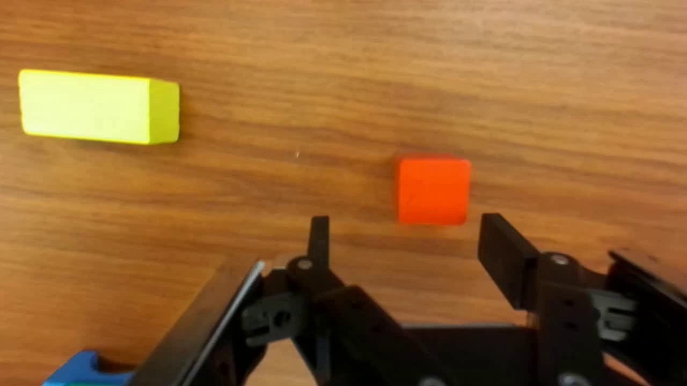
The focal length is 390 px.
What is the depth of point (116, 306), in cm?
23.0
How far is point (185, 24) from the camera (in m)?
0.194
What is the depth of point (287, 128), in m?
0.201
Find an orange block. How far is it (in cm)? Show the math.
Position in the image: (432, 175)
Endpoints: (396, 189), (468, 189)
Size in pixels = 468 − 396 = 72 px
Physical size ≈ 3.1 cm
Depth = focal length × physical size / size in pixels = 390 × 3.1 / 72 = 16.8 cm
